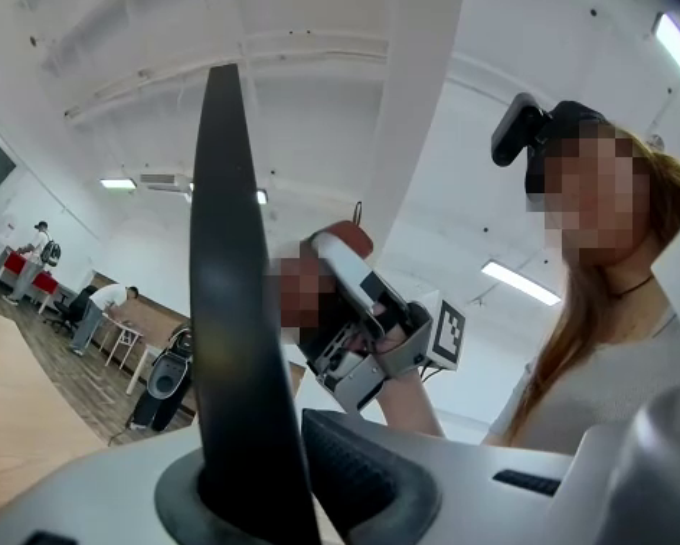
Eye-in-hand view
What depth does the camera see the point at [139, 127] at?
2.55 m
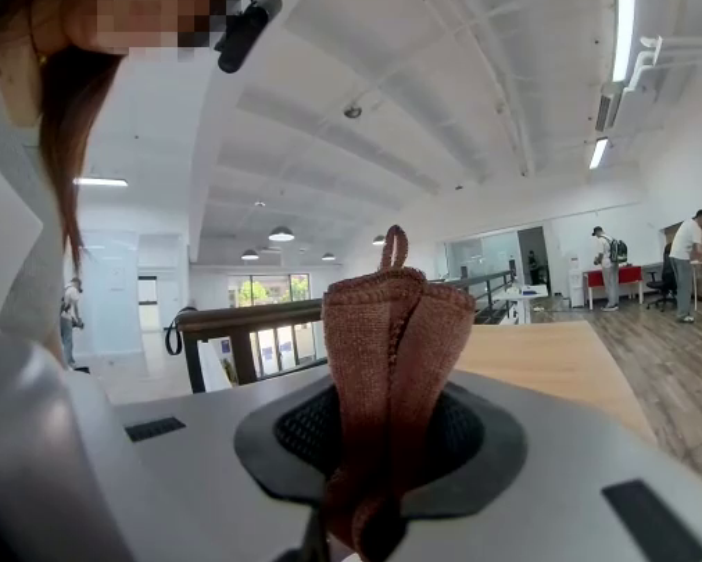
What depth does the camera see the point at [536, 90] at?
1.65 m
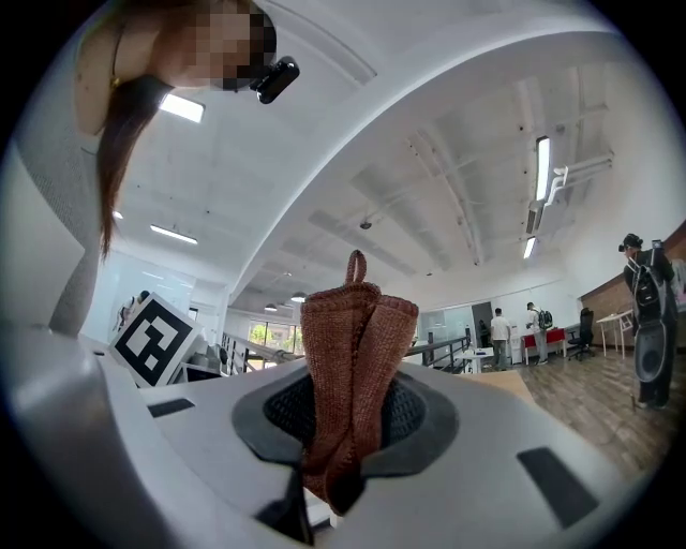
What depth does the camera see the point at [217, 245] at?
4.57 m
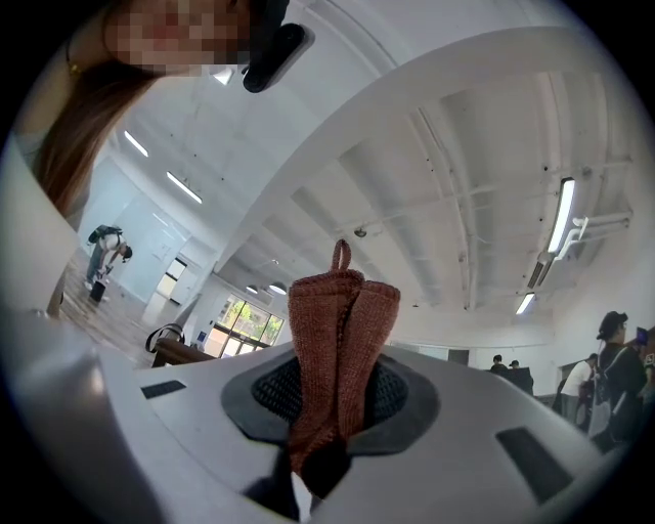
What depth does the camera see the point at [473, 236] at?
2.42 m
